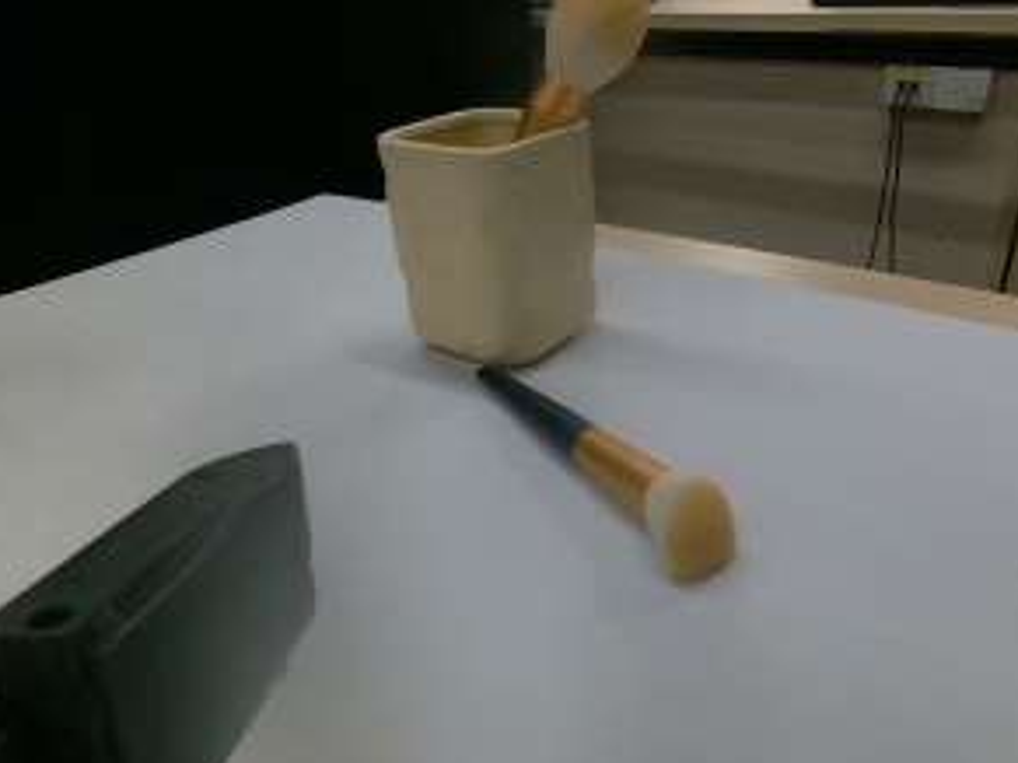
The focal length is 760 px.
If you stuck a marker halfway between the cream square cup seen at (488, 194) and the large makeup brush seen at (676, 498), which side of the marker would the cream square cup seen at (488, 194) be on, right or left?
Answer:
left
For the large makeup brush seen at (676, 498) to have a smaller x coordinate than the cream square cup seen at (488, 194), which way must the x-axis increase across the image: right or left?
Answer:
left
